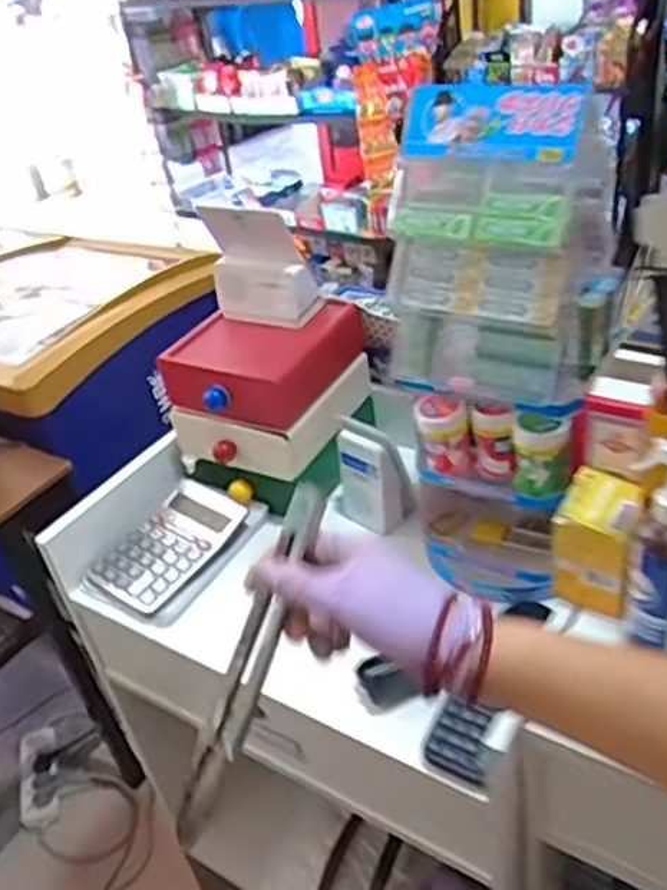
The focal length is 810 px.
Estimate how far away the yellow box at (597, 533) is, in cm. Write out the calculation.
Opposite edges: (606, 471), (577, 607)
Physical size ≈ 13.0 cm
Apparent size = √((606 − 577)² + (607 − 471)²) = 139 px
Depth = focal length × physical size ÷ apparent size = 810 × 13.0 ÷ 139 = 75.8 cm
